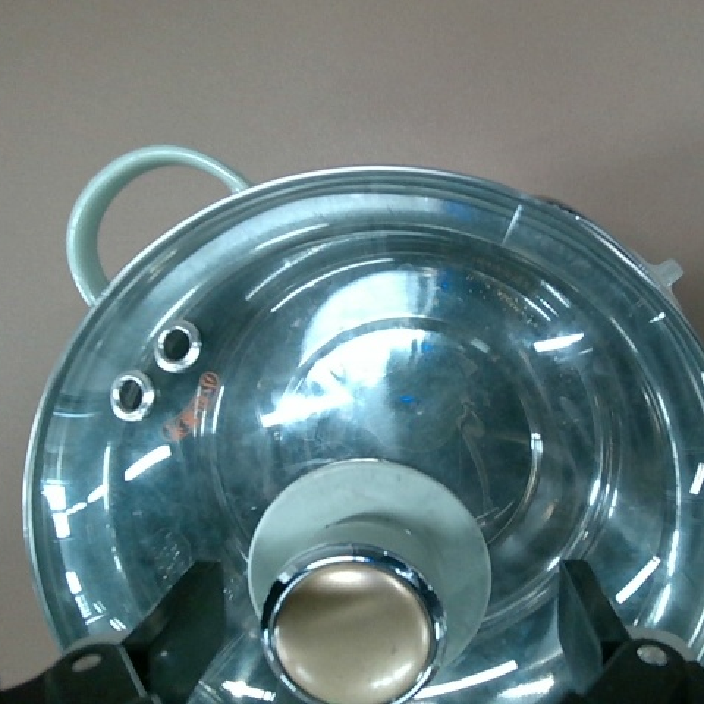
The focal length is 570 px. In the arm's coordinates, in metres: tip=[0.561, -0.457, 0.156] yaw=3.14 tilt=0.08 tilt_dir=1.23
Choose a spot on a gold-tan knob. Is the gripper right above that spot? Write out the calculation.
Gold-tan knob: at (352, 629)
Spot straight below the gripper: (392, 573)
Offset right in the picture ≈ -0.006 m
Offset up in the picture ≈ 0.003 m
Picture right, in the arm's axes = (cos(yaw), sin(yaw)) = (cos(3.14), sin(3.14)) = (-1.000, 0.002)
Picture up, in the arm's axes = (-sin(yaw), cos(yaw)) = (-0.002, -1.000)
Move = offset right × picture right + offset up × picture up = -0.006 × (-1.000, 0.002) + 0.003 × (-0.002, -1.000) = (0.006, -0.003) m
Goal = tip + move = (0.561, -0.457) + (0.006, -0.003) = (0.567, -0.460) m
Length of the move = √(0.006² + (-0.003)²) = 0.007 m
Lined up (within 0.02 m)? 0.007 < 0.02, so yes
